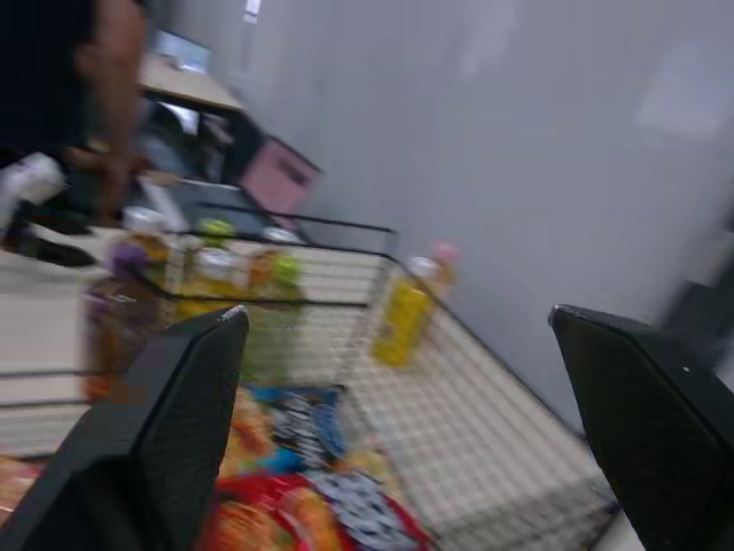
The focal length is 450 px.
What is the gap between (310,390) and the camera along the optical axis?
417 mm

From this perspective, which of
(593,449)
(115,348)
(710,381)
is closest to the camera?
(710,381)

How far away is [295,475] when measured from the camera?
0.298 metres

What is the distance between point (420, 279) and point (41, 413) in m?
0.432

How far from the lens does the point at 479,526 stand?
421 mm

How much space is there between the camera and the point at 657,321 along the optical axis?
0.638m

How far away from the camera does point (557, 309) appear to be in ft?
0.341

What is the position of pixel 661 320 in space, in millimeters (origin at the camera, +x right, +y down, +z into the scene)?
(414, 62, 633)

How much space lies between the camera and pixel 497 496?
1.516 ft

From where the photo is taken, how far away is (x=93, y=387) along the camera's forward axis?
0.400 meters

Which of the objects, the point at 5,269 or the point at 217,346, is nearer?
the point at 217,346

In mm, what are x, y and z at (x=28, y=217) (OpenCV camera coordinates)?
(-413, -72, 533)

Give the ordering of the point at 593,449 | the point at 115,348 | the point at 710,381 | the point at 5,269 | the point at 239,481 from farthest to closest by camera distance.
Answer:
the point at 5,269, the point at 115,348, the point at 239,481, the point at 593,449, the point at 710,381

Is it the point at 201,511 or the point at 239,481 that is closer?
the point at 201,511

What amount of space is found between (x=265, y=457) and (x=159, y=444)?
284mm

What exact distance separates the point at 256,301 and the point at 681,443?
410 mm

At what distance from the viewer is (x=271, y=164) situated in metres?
1.213

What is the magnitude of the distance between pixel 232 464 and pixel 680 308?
606 millimetres

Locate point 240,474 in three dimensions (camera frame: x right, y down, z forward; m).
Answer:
(-0.087, 0.132, 0.298)

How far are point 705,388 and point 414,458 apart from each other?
1.450 feet

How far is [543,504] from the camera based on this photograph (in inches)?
18.56

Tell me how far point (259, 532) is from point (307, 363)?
29.3 cm

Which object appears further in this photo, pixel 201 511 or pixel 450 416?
pixel 450 416
